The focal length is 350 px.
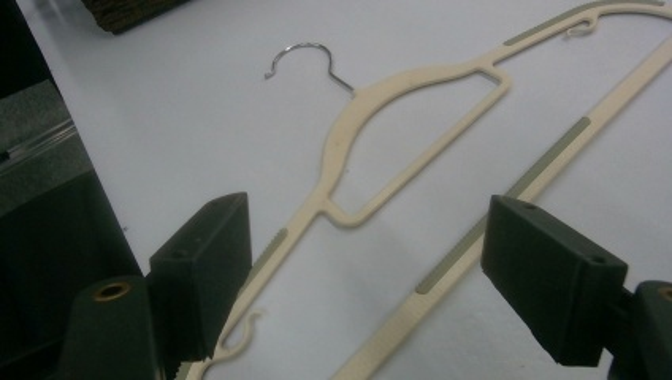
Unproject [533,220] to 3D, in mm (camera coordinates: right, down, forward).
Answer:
(47, 7, 81)

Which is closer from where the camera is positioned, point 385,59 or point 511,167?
point 511,167

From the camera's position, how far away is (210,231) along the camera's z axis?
75mm

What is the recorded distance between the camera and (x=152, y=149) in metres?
0.243

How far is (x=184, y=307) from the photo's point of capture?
0.216 feet

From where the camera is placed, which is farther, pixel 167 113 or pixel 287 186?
pixel 167 113

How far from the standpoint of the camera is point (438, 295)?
17.0cm

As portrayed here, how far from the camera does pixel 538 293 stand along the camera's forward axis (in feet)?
0.251

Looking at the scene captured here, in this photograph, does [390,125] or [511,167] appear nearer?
[511,167]

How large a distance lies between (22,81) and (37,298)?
4.495 feet

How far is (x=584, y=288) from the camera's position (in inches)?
2.55

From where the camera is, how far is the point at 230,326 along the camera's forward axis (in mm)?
174

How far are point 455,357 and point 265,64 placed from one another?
0.239 m

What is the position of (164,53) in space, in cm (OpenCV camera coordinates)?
(-14.8, -11.9, 29.7)

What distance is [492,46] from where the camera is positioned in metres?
0.253

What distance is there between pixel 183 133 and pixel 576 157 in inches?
10.05

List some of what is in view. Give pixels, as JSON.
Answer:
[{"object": "flat hanger", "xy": [412, 135]}]

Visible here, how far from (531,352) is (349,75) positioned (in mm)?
204
